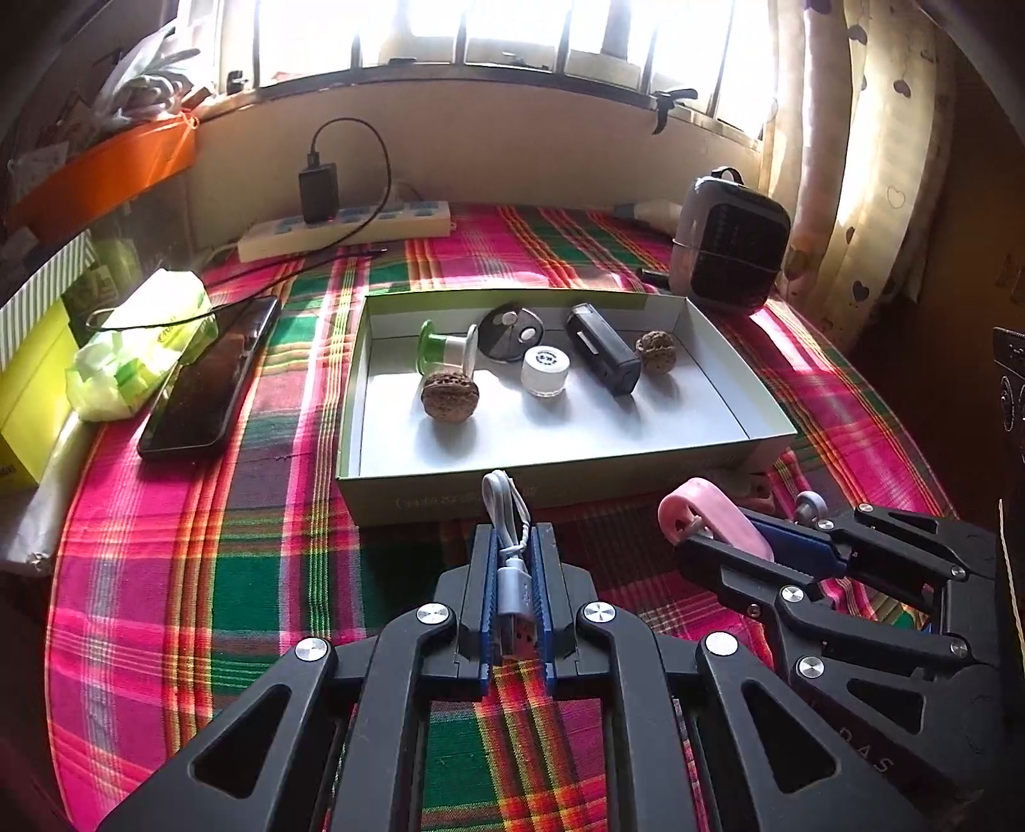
(1) Put a dot at the midpoint of the green spool and the phone: is the phone to the dot's right or left?
Solution: left
(2) Which side of the phone, left or right in the camera view, faces away from the green spool?
Solution: left
